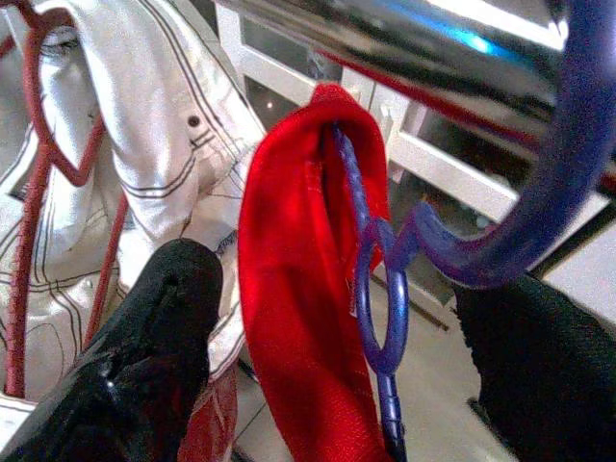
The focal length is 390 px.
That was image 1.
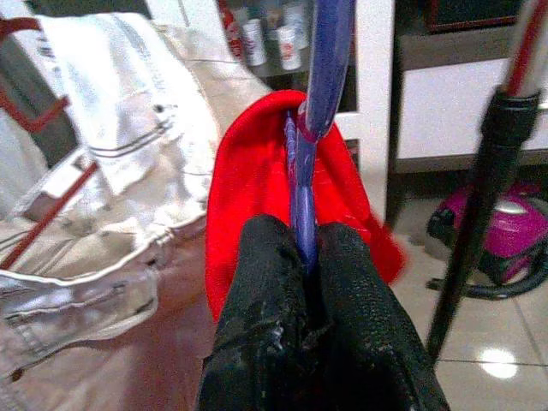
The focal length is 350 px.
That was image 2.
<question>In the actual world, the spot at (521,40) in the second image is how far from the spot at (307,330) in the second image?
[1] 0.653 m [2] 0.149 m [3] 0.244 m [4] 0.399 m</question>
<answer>[3]</answer>
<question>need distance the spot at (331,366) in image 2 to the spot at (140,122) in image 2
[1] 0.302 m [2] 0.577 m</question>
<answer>[1]</answer>
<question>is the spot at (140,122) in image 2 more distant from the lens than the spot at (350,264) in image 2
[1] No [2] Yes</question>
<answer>[2]</answer>
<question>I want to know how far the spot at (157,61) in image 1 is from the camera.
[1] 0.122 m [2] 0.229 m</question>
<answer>[2]</answer>
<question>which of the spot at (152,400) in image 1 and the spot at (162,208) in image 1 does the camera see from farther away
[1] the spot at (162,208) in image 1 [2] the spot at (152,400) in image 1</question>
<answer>[1]</answer>
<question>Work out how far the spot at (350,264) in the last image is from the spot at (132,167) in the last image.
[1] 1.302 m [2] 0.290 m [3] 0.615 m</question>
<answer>[2]</answer>
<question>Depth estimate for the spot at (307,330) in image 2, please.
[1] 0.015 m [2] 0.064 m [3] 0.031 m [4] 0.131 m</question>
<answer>[2]</answer>
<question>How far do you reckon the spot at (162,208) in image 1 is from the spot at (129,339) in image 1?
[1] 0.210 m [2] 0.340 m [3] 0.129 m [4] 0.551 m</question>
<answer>[1]</answer>
